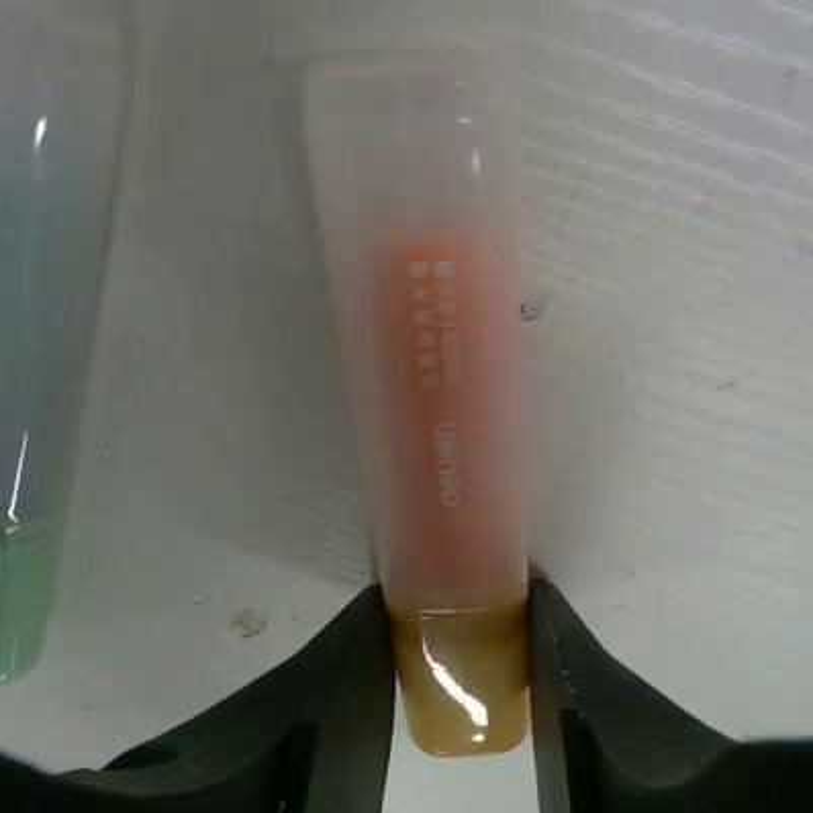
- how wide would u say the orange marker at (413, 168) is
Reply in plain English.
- I'd put it at 24 mm.
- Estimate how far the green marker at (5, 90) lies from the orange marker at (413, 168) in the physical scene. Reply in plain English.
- Close to 49 mm.
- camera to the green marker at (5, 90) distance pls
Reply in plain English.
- I'd estimate 95 mm.
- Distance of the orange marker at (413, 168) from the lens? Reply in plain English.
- 97 mm or so.
